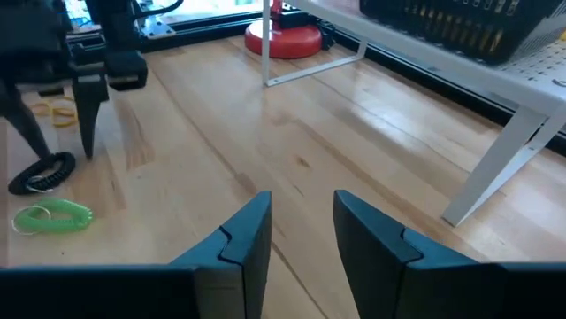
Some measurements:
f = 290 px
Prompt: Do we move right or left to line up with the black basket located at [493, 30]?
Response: right

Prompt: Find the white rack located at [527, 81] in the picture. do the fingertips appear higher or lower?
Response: lower

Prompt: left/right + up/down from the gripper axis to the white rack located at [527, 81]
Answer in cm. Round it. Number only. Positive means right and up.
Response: (14, 4)

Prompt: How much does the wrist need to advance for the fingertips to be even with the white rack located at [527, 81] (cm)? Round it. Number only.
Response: 9

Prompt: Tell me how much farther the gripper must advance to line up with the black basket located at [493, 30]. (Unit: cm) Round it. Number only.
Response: 10

